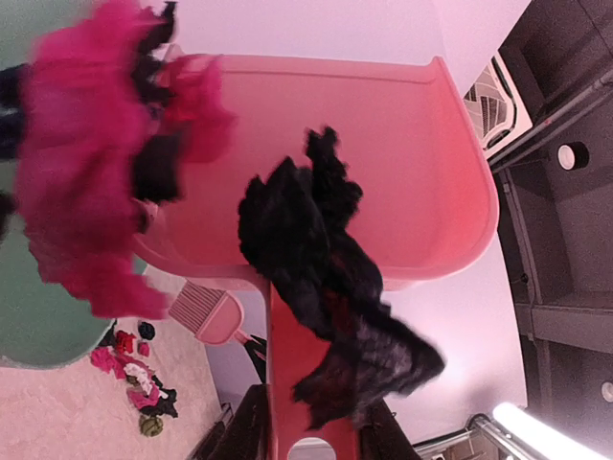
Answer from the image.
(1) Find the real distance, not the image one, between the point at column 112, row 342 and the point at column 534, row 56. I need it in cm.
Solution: 346.1 cm
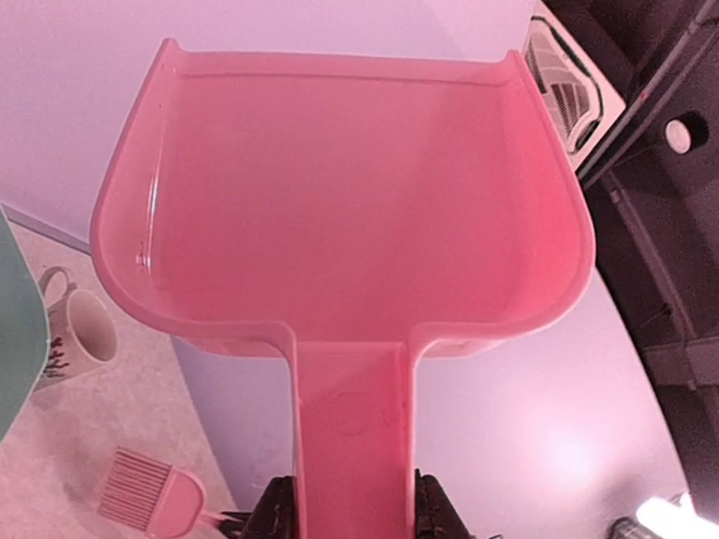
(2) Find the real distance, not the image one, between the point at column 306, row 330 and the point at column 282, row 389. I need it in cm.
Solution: 84.6 cm
